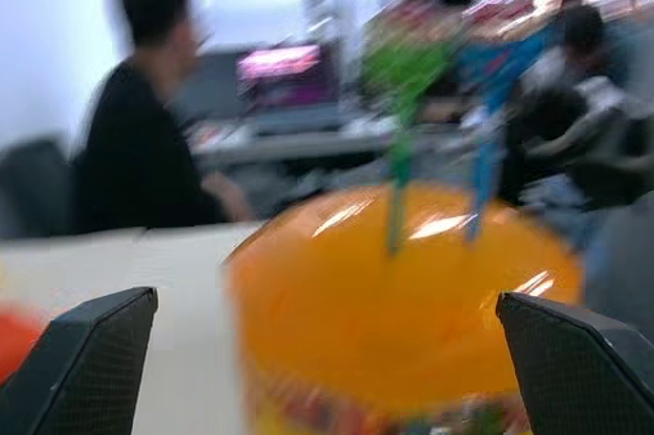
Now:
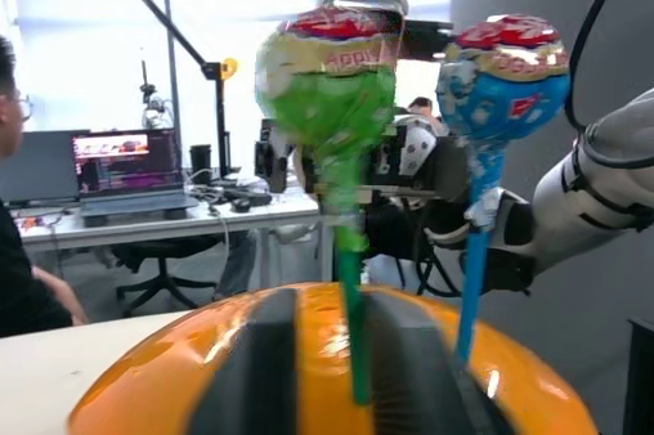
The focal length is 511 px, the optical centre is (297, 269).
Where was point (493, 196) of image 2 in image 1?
moved
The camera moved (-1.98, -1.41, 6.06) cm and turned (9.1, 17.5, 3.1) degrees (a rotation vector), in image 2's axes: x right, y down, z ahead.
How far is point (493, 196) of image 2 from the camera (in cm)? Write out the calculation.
Same point in image 1: it moved, so can't triangulate
Depth by eye ≈ 12.3 cm
